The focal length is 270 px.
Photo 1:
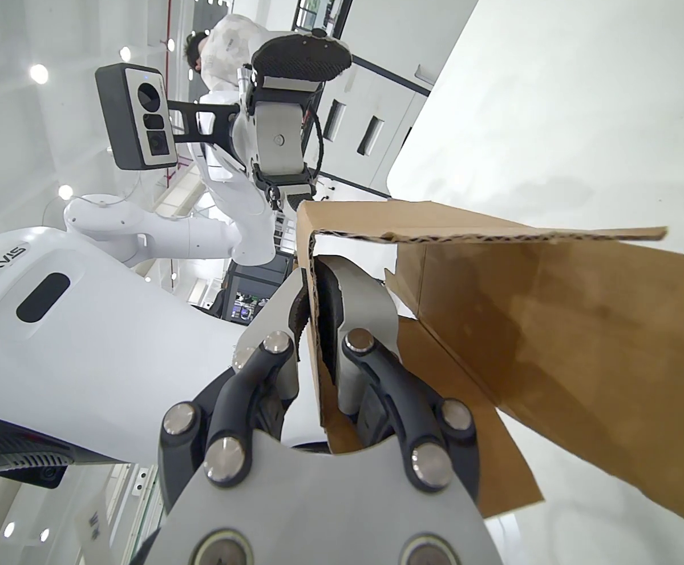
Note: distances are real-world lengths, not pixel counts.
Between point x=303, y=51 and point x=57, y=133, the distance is 563.0 cm.
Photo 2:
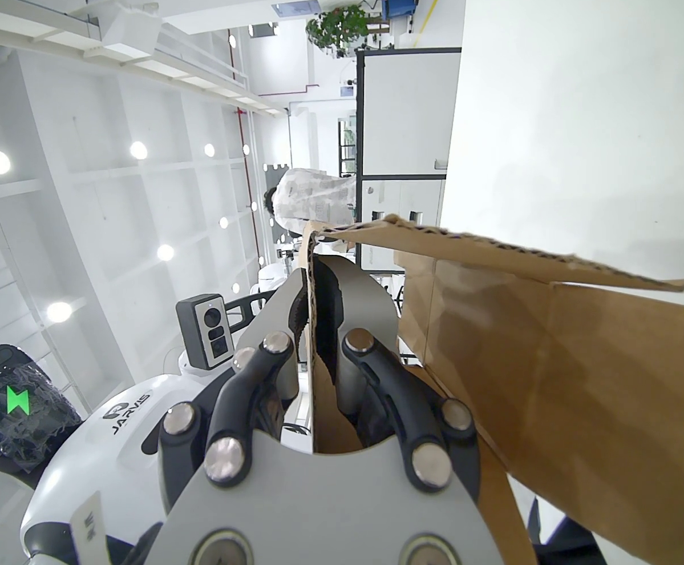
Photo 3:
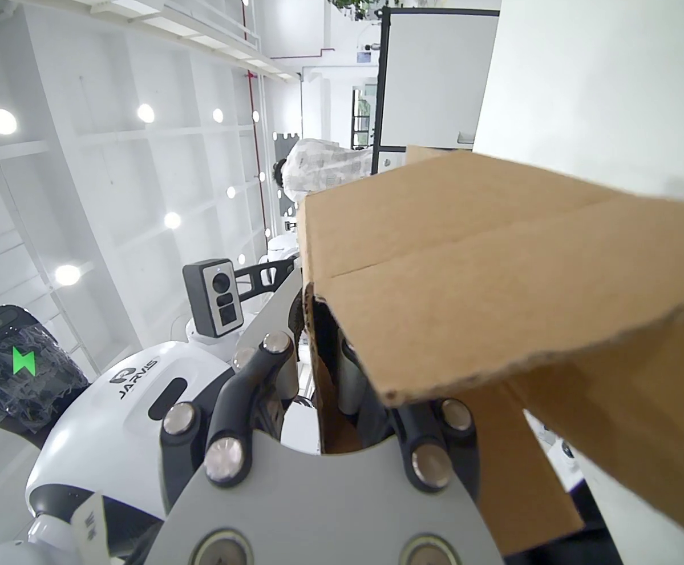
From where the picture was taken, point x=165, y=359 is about 42.0 cm away.
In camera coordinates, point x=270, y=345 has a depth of 8.5 cm.
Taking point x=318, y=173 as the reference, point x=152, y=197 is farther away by 311.7 cm.
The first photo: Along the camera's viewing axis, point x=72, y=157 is 381.1 cm out.
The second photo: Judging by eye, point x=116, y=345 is 377.1 cm from the camera.
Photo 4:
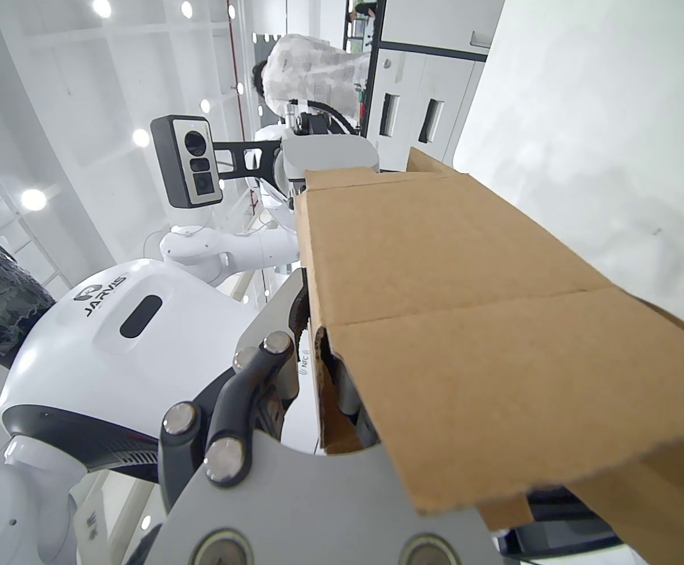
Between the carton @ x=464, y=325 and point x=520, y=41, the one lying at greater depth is point x=520, y=41.
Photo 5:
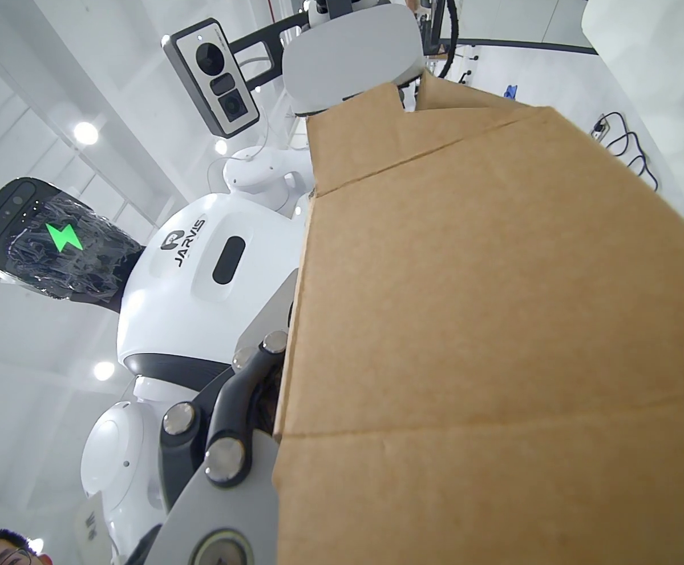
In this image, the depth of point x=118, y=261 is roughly 43.0 cm.
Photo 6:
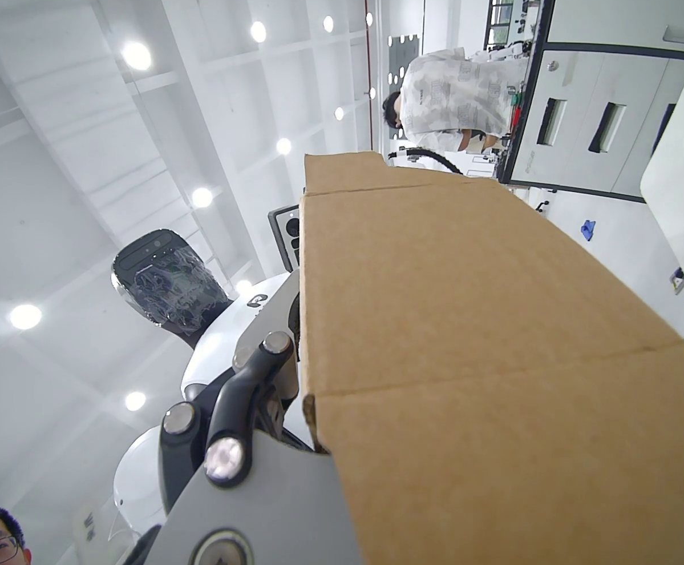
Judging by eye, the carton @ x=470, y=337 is 7.0 cm from the camera.
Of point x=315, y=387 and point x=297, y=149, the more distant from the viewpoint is point x=297, y=149.
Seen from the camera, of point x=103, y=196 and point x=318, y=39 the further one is point x=318, y=39.
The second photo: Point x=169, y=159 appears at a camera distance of 498.5 cm.
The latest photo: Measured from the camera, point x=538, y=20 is 60.8 cm away.
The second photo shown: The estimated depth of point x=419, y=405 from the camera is 7.0 cm.
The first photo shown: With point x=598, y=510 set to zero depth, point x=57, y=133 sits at 333.5 cm.
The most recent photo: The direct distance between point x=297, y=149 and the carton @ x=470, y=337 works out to 592.5 cm.
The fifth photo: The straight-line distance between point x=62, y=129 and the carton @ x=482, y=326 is 489.4 cm.
